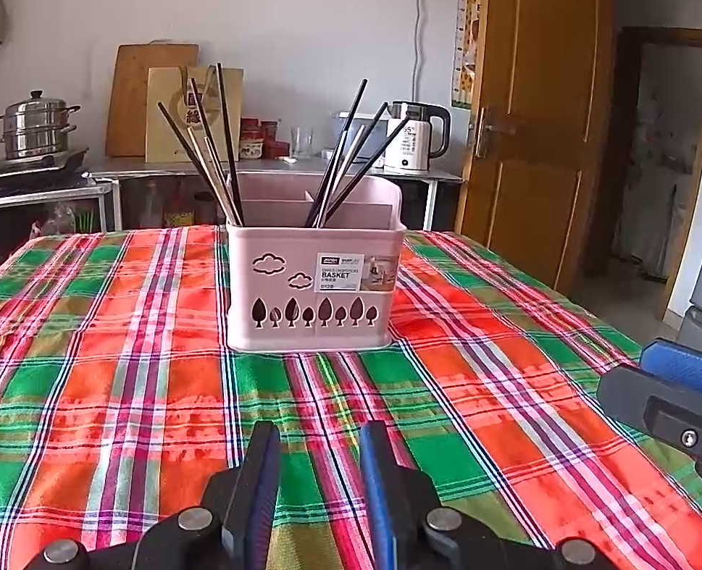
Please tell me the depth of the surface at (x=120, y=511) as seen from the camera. 195 mm
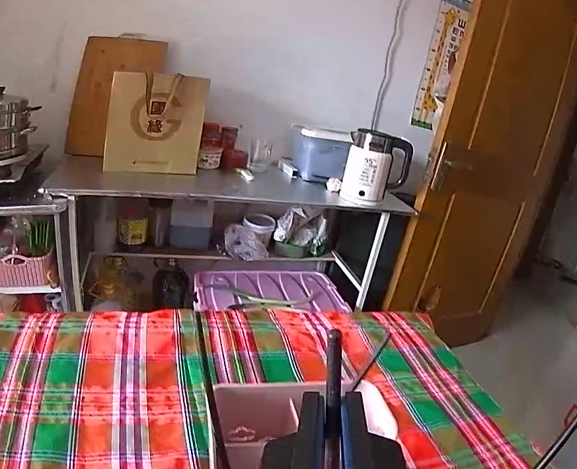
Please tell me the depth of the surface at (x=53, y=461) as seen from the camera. 322 mm
